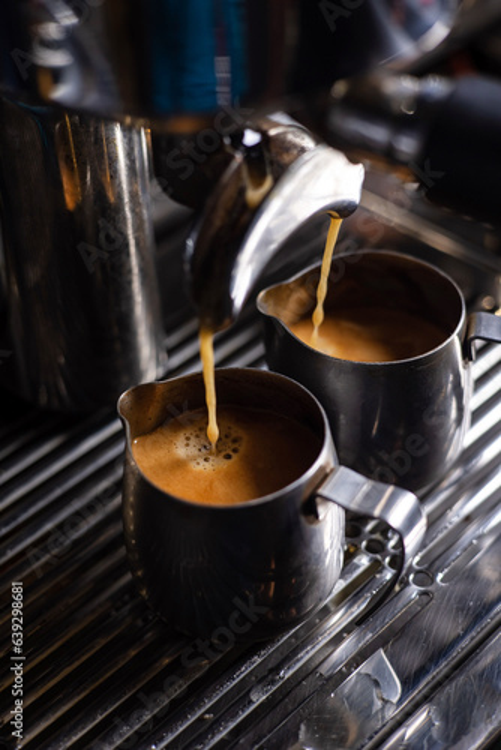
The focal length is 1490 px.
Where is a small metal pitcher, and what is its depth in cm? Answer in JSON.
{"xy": [254, 534], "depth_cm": 40.5}
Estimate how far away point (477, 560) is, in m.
0.462
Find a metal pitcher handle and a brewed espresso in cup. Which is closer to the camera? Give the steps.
Metal pitcher handle: at (378, 507), depth ≈ 40.7 cm
Brewed espresso in cup: at (233, 459), depth ≈ 45.5 cm
Compare the depths: 40.7 < 45.5
Closer to the camera: metal pitcher handle
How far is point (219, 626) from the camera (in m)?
0.427
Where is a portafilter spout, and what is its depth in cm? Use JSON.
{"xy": [263, 212], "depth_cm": 37.9}
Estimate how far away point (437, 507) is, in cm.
47.9
